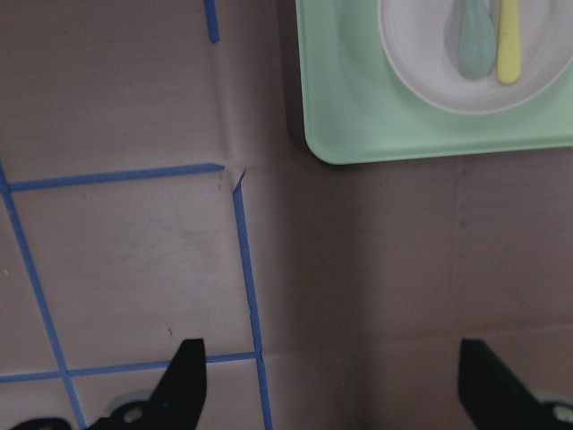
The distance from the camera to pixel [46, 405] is 53 cm.
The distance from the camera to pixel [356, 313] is 51 cm.
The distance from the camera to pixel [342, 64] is 41 cm.
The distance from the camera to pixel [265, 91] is 42 cm.
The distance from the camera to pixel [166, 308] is 49 cm.
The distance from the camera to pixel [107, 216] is 45 cm.
